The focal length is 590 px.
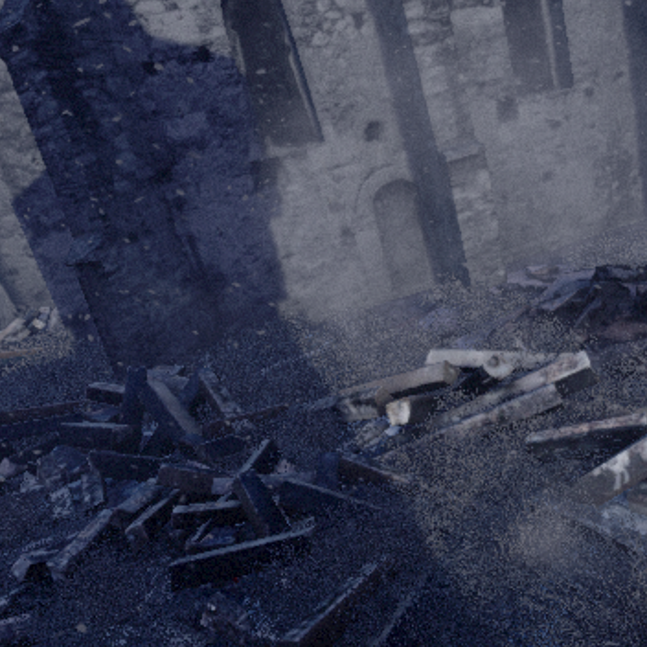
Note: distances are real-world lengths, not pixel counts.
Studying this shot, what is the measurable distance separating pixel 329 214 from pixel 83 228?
142 inches

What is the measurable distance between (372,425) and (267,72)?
20.0ft

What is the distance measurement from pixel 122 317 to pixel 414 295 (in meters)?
4.66

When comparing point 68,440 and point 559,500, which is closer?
point 559,500

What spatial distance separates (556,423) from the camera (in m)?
4.62

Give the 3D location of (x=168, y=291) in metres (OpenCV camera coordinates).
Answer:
(-2.24, -0.47, 8.93)

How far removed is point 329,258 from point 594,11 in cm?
604

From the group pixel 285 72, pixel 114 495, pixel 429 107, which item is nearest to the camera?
pixel 114 495

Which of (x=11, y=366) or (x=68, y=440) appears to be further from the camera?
(x=11, y=366)

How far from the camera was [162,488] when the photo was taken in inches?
214

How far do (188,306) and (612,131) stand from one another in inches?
310

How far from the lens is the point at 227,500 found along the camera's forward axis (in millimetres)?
4859

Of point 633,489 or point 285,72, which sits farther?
point 285,72

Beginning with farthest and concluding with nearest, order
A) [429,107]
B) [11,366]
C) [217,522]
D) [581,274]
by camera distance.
[11,366] > [429,107] > [581,274] > [217,522]

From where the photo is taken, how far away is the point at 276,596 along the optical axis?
400 cm

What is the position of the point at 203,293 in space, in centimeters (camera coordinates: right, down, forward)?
(-185, -48, 950)

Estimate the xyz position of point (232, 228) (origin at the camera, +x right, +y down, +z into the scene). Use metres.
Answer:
(-1.37, -1.48, 9.37)

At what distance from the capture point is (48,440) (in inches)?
302

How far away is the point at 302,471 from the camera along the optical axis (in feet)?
17.1

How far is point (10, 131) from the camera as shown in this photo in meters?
10.7

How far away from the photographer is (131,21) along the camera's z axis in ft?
27.8

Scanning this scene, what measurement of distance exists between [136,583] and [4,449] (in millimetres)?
3646

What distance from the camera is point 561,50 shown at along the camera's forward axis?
31.9ft
